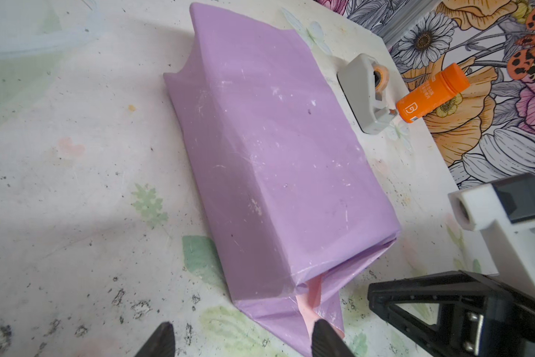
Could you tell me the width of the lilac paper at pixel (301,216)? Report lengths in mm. 148 mm.
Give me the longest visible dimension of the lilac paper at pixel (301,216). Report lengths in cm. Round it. 27 cm.
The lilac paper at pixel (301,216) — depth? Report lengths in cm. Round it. 16 cm.
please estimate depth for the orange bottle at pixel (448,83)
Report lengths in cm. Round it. 45 cm.
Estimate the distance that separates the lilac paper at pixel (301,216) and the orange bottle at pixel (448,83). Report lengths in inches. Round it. 19 in.
